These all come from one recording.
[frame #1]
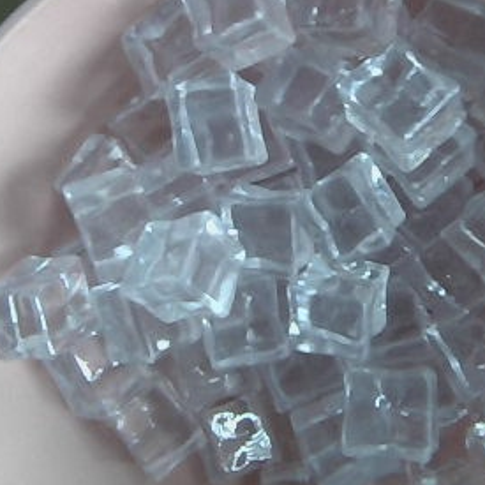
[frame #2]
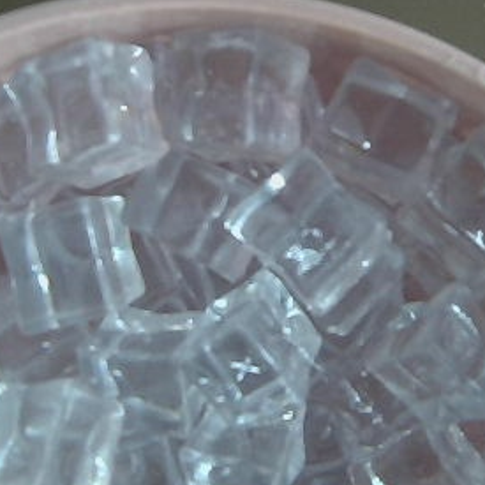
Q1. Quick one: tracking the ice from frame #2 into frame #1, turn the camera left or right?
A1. right

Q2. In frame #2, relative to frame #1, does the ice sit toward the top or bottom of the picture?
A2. bottom

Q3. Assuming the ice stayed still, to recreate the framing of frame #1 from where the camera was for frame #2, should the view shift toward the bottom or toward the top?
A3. toward the bottom

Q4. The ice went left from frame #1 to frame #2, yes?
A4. yes

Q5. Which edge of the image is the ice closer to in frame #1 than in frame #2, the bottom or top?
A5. top

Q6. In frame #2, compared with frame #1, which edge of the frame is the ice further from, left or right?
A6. right

